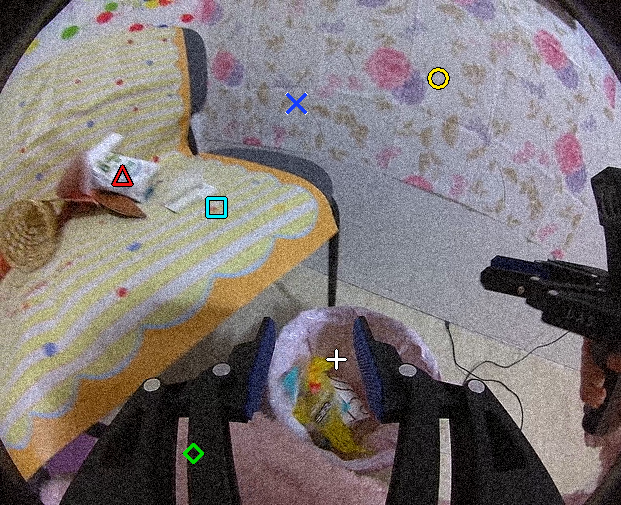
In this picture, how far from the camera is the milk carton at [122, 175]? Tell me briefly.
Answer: Looks like 9.4 in.
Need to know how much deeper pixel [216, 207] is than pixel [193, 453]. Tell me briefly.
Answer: 8.5 in.
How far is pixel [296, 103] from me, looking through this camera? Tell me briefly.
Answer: Roughly 20.8 in from the viewpoint.
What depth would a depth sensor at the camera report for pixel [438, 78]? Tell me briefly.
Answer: 13.8 in.
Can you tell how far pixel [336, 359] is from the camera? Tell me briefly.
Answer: Estimated at 18.2 in.
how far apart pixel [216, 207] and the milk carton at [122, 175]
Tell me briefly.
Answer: Approximately 6.6 in.
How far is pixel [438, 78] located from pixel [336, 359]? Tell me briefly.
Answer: Just about 25.7 in.
